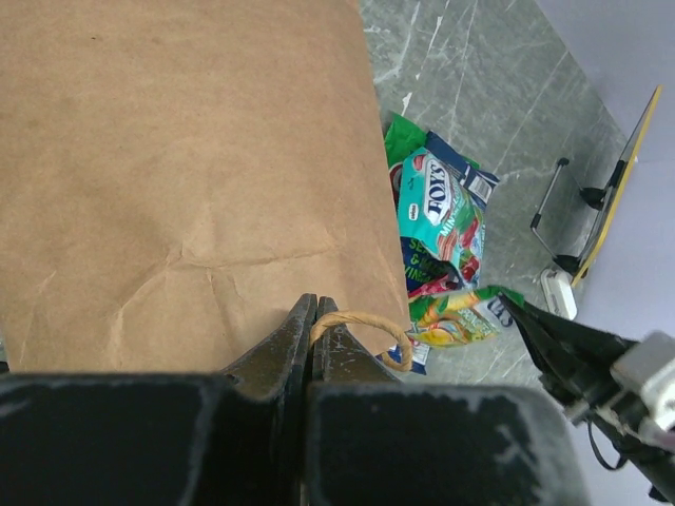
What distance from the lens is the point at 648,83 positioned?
0.727 metres

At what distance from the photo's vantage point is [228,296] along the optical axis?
0.148 meters

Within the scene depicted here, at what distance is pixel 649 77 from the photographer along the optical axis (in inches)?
28.10

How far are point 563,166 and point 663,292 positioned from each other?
323mm

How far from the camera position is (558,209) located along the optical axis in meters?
0.751

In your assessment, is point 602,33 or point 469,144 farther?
point 602,33

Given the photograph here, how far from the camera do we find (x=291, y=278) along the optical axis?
0.532 ft

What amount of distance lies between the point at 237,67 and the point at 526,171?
620mm

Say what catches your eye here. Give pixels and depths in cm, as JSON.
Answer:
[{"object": "bag", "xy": [180, 158], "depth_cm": 15.7}]

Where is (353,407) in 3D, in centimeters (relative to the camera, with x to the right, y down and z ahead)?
(0.1, 1.2, 3.3)

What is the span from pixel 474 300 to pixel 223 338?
12.03 inches

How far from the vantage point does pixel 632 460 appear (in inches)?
12.76

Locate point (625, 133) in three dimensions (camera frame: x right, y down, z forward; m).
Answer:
(0.610, -0.258, 0.860)

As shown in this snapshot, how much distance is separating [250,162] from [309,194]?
28mm

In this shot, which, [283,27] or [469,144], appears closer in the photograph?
[283,27]

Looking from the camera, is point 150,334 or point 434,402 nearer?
point 434,402

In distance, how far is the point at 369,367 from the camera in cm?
8.5

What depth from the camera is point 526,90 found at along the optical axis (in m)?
0.660
